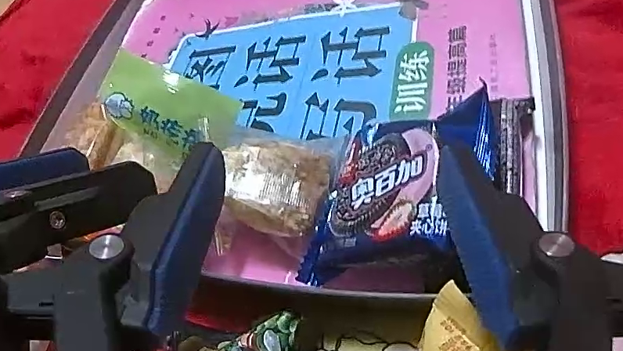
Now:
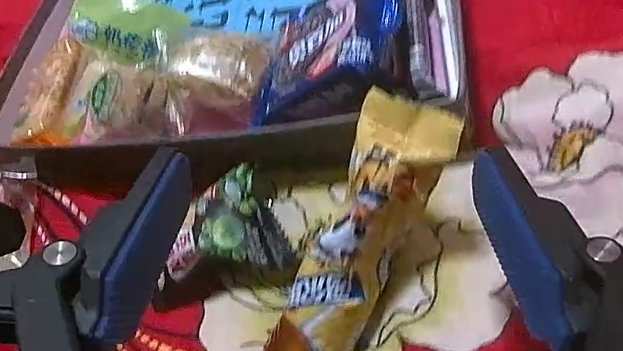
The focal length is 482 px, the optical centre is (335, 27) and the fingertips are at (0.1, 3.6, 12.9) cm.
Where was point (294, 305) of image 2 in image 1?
out of view
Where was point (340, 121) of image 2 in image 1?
[408, 297]
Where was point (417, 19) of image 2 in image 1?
[511, 151]
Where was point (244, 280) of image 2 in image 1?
out of view
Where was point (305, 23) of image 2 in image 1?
[375, 152]
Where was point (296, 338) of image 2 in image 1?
out of view
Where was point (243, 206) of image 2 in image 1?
out of view
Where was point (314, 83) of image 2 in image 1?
[379, 245]
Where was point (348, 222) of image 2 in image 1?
out of view
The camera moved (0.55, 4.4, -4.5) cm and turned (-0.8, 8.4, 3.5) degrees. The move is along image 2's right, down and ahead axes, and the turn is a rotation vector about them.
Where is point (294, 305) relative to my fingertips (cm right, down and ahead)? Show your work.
Same point in image 1: out of view, so can't triangulate
Depth by eye ≈ 13.4 cm
Right of the camera ≈ -1.3 cm
Down from the camera ≈ 8.8 cm
From the fingertips = (right, down, depth) − fingertips = (-1.3, 8.8, 13.4) − (0.1, 3.6, 12.9) = (-1.4, 5.2, 0.5) cm
Between the fingers? no
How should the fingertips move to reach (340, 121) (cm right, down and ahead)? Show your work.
Same point in image 1: (408, 297)
Lens distortion: too large to triangulate
Depth by eye ≈ 17.6 cm
Right of the camera = (x − centre x) × depth / focal length = (340 − 335) × 17.6 / 482 = 0.2 cm
Down from the camera = (y − centre y) × depth / focal length = (121 − 27) × 17.6 / 482 = 3.4 cm
From the fingertips = (right, down, depth) − fingertips = (0.2, 3.4, 17.6) − (0.1, 3.6, 12.9) = (0.1, -0.2, 4.7) cm
Between the fingers? no
